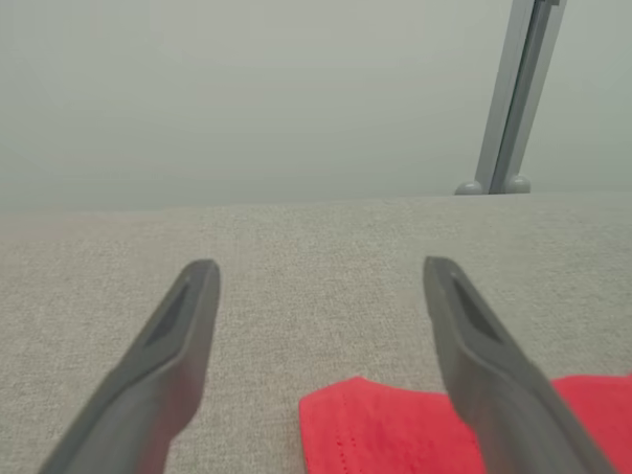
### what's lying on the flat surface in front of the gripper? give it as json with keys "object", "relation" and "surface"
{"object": "red cloth", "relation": "on", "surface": "grey textured surface"}

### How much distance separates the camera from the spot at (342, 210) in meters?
0.367 meters

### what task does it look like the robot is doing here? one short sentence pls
it looks like the gripper is being used to handle a red cloth, maybe to fold it or pick it up.

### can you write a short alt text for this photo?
a gripper's two blurry fingers over a grey textured surface with a red cloth on it and a metal post behind.

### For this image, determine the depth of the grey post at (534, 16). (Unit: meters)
0.611 meters

